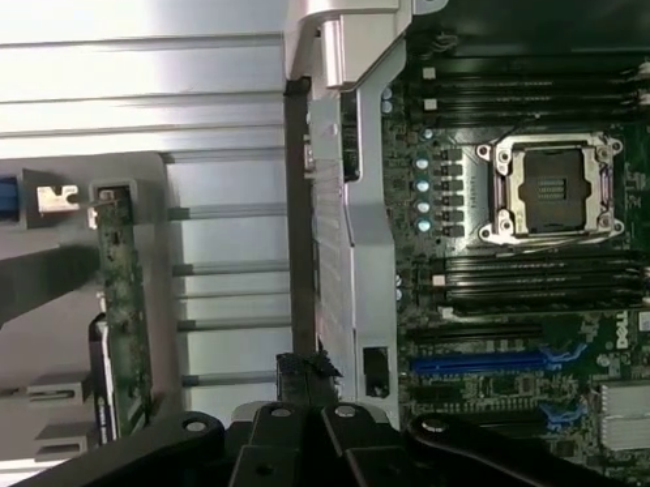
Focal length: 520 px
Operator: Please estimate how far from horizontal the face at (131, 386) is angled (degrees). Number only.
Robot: 87
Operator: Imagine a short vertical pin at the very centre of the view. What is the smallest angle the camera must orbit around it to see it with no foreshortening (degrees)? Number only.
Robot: 82
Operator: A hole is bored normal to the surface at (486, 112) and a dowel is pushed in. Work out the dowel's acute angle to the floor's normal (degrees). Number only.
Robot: 5
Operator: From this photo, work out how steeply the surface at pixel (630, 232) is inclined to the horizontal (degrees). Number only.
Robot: 4
